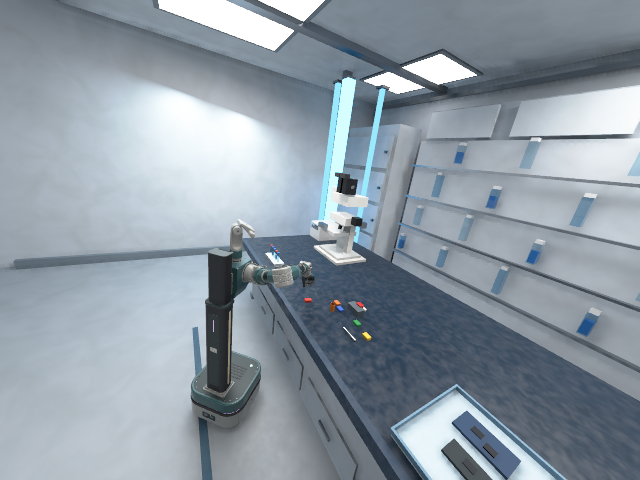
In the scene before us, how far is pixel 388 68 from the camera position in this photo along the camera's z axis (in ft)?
9.466

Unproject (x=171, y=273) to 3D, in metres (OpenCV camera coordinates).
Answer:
(-2.135, 0.482, 3.293)

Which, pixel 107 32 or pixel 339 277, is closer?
pixel 339 277

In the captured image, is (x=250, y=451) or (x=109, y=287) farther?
(x=109, y=287)

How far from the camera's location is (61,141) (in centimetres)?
281.6

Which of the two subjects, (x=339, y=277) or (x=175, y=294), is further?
(x=175, y=294)

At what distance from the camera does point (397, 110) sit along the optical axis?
4291 mm

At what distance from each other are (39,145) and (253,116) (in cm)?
263.8

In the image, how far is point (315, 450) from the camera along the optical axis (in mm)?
1486

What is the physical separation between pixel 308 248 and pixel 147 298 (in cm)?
199.2

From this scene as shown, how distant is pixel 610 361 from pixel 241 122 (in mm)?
5118

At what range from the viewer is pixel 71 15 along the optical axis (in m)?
2.541

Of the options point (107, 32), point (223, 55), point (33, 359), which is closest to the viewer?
point (33, 359)

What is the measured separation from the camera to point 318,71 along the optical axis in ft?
11.339

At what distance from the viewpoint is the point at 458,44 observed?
2.309 m

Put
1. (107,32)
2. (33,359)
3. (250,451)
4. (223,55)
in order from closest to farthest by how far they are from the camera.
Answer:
(250,451) → (33,359) → (107,32) → (223,55)

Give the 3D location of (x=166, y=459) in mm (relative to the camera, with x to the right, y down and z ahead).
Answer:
(-907, 1296, 1353)

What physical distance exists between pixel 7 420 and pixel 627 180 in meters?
4.786

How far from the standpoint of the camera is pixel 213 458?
4.540 feet

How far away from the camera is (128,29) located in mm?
2779

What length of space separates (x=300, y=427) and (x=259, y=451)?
0.960 feet

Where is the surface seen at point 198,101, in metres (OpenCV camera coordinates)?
(-1.771, -2.019, 3.339)

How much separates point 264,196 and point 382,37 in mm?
2858
